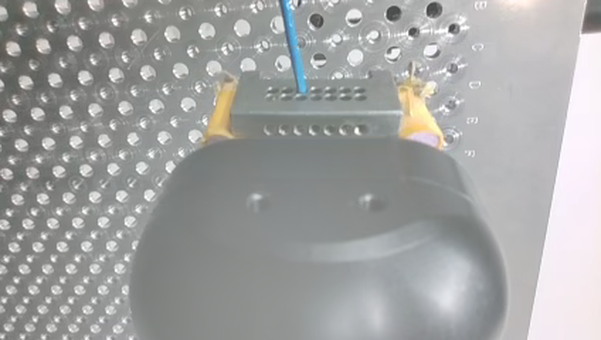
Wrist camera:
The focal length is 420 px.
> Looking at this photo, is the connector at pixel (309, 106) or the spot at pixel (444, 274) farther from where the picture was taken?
The connector at pixel (309, 106)
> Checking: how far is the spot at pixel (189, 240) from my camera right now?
7.3 cm
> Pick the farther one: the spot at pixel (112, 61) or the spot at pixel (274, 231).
The spot at pixel (112, 61)
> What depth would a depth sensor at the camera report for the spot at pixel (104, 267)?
32.1 cm
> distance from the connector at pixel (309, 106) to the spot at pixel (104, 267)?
26.8 cm
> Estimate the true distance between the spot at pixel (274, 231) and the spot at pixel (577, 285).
30.5 cm
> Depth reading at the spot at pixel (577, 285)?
29.5 cm
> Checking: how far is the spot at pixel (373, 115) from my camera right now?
11.5 cm
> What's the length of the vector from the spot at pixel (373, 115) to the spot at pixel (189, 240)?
6.4 cm
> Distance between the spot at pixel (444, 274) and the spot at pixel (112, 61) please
23.9 cm
